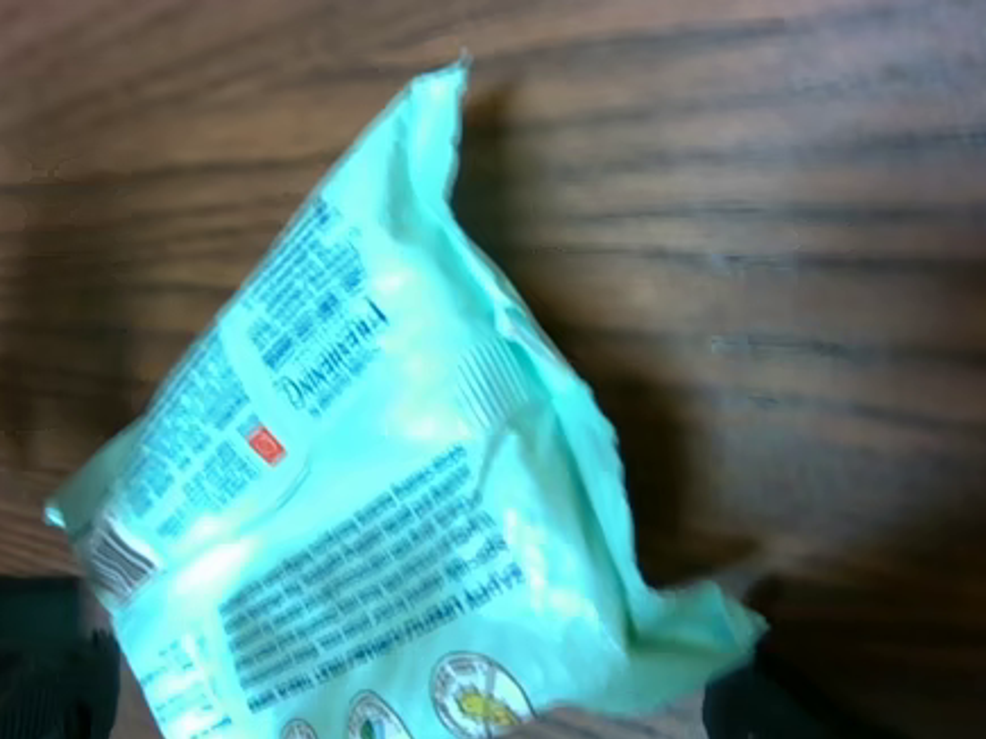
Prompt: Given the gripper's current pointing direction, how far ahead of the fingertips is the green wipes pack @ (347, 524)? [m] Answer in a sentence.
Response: The fingertips would come level with the green wipes pack after a forward move of 0.01 m.

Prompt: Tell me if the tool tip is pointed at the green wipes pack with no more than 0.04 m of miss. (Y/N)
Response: Y.

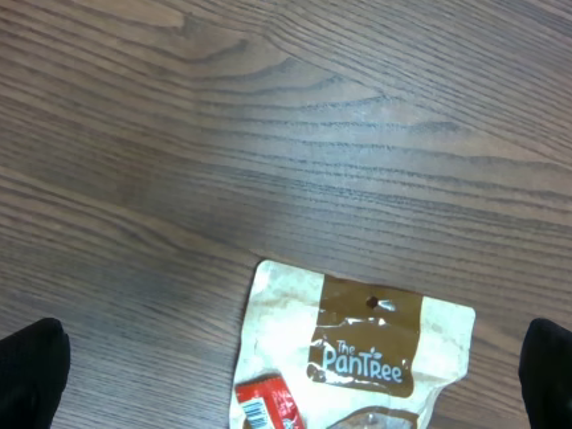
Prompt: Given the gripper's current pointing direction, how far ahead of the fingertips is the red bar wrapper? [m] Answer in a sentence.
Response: The fingertips would come level with the red bar wrapper after a forward move of 0.12 m.

